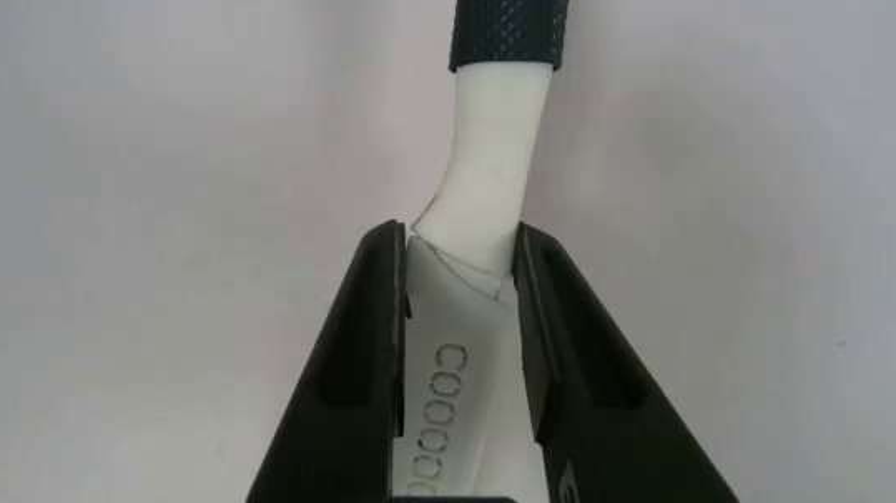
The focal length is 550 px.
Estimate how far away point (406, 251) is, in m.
0.117
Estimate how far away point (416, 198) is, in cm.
22.1
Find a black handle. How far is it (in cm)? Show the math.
Location: (511, 15)
Edges: (456, 14), (566, 14)
Apparent span = 566 - 456 = 110 px
Actual span ≈ 2.2 cm
Distance = focal length × actual span / apparent span = 550 × 2.2 / 110 = 11.0 cm
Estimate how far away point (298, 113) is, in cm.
22.0
